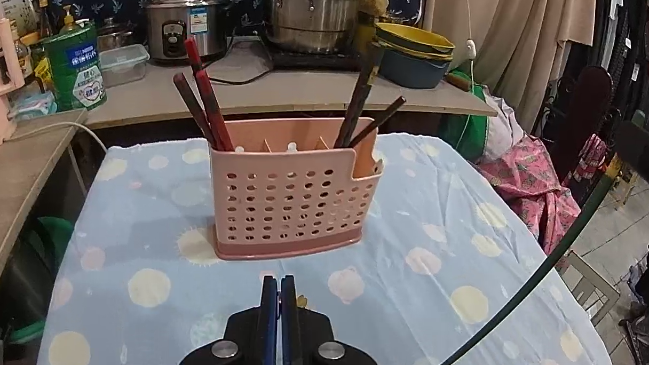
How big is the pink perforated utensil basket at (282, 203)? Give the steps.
Actual size ≈ 17.9 cm
Edges: (213, 191), (378, 182)
Size in the image = √((378 − 213)² + (191 − 182)²) = 165 px
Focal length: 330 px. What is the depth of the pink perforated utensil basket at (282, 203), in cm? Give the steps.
Distance = focal length × actual size / size in the image = 330 × 17.9 / 165 = 35.8 cm
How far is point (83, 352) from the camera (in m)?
0.26
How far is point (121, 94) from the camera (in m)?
0.71
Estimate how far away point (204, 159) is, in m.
0.53
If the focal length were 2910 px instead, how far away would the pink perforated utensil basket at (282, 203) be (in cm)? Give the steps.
Distance = focal length × actual size / size in the image = 2910 × 17.9 / 165 = 315.7 cm
